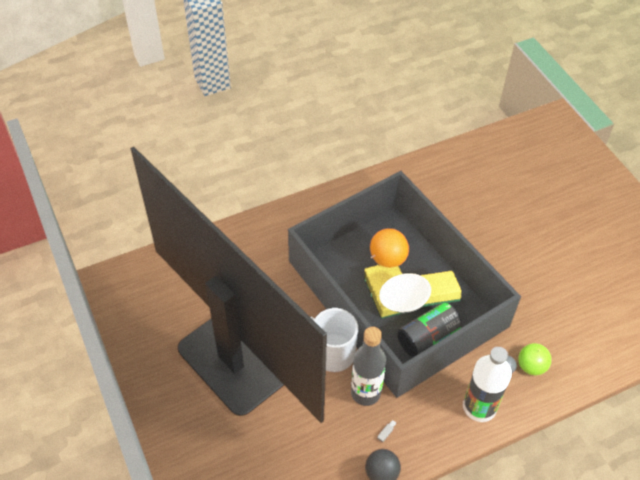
the can at 429,329 depth (metres): 1.72
the monitor at 234,308 distance from viewpoint (metres): 1.54
the bottle at 368,369 depth value (metres): 1.57
the bowl at 405,292 camera distance (metres): 1.76
